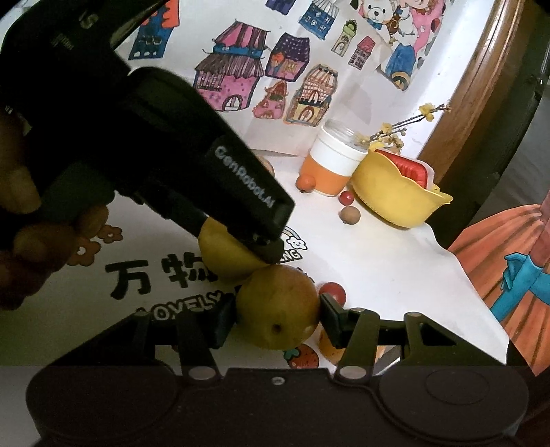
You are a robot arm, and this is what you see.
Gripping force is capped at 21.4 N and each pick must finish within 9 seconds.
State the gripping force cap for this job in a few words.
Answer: 21.4 N
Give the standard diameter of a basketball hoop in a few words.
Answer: 18 inches (about 46 cm)
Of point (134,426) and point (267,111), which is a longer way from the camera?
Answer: Point (267,111).
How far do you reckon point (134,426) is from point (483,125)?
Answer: Approximately 747 millimeters.
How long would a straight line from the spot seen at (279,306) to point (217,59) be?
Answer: Approximately 261 millimeters.
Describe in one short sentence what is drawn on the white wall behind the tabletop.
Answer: It has colourful cartoon drawings, including several little houses.
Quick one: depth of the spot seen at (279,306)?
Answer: Approximately 119 millimeters.
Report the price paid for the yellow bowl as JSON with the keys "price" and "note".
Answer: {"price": null, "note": "The photo can't show what was paid for it."}
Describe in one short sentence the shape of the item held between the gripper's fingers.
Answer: It is roundish, like a ball.
